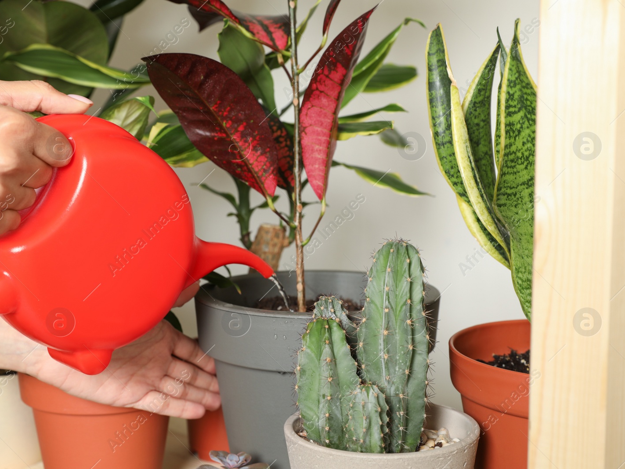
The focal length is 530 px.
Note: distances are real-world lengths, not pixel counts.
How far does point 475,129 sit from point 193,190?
0.66 meters

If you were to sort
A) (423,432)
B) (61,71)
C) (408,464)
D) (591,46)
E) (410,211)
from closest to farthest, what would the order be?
(591,46)
(408,464)
(423,432)
(61,71)
(410,211)

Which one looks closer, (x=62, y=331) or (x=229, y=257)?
(x=62, y=331)

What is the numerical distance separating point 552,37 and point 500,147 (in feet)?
0.47

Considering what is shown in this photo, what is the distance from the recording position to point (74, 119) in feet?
1.63

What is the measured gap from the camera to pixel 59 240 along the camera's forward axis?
45cm

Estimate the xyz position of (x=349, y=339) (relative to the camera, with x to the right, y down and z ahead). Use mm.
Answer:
(36, 102, 521)

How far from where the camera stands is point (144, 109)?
71cm

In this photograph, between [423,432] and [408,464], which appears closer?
[408,464]

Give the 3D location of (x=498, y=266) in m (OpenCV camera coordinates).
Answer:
(0.35, 0.06, 1.00)

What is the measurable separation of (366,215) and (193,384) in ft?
1.57

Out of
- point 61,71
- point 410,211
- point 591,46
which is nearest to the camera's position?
point 591,46

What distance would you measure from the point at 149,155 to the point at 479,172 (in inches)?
13.1

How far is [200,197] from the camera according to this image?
109 cm

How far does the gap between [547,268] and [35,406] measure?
61cm

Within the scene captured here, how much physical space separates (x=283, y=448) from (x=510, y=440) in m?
0.26

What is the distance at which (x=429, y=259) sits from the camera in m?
1.02

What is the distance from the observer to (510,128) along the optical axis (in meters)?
0.47

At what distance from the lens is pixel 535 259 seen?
36cm

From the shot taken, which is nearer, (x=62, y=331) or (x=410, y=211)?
(x=62, y=331)

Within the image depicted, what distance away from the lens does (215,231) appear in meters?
1.11

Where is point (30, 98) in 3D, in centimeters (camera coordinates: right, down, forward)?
(-29, -14, 56)

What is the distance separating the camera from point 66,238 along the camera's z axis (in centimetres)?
45
